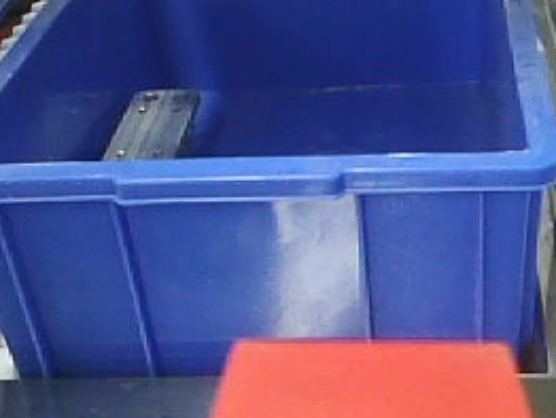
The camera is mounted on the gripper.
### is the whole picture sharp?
no, it's a bit soft and grainy overall, and the closest thing at the bottom looks blurry.

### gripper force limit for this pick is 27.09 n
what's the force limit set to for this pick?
27.09 n

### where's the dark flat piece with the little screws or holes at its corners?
inside the bin, on the left

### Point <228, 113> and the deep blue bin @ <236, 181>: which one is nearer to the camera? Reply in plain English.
the deep blue bin @ <236, 181>

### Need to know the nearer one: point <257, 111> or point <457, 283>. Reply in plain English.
The nearer one is point <457, 283>.

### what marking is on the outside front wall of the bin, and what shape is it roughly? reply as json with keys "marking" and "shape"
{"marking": "pale whitish scuffed patch", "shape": "vertical band"}

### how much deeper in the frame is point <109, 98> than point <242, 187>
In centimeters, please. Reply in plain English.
I'd say 28.7 cm.

